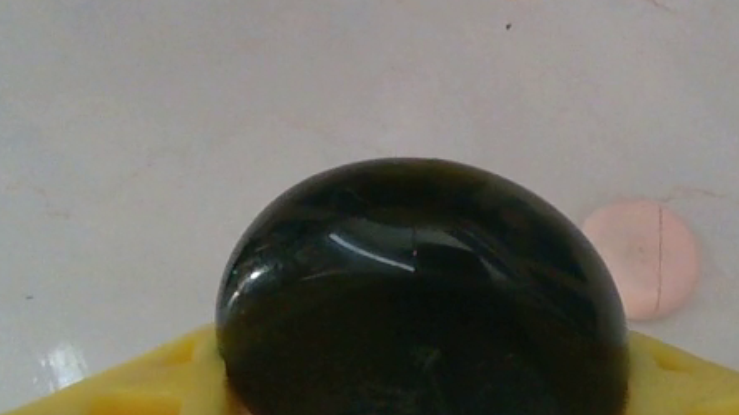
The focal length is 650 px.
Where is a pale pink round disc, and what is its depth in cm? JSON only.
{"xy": [646, 246], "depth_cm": 26.0}
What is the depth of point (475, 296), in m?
0.061
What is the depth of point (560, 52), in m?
0.331
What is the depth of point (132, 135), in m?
0.318
